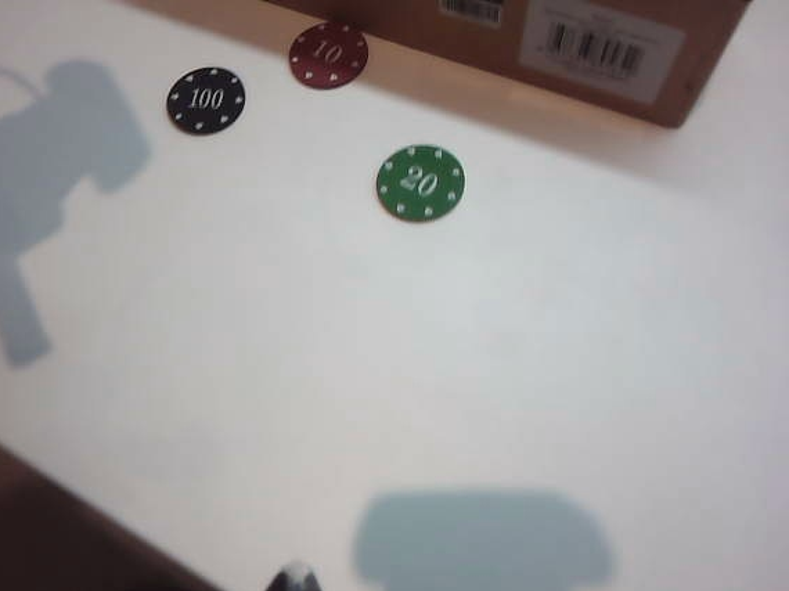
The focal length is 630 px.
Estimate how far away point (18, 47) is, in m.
0.331
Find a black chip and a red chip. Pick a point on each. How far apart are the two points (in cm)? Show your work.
Black chip: pixel (205, 100), depth ≈ 30.3 cm
Red chip: pixel (328, 54), depth ≈ 30.4 cm
Gap in the image plane ≈ 6.3 cm
Depth gap = 30.4 − 30.3 = 0.1 cm
Total distance = √(gap in the image plane² + depth gap²) = √(6.3² + 0.1²) = 6.3 cm
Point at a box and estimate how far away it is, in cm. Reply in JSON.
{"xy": [640, 58], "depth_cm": 24.7}
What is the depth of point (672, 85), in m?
0.251
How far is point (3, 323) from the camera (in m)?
0.277
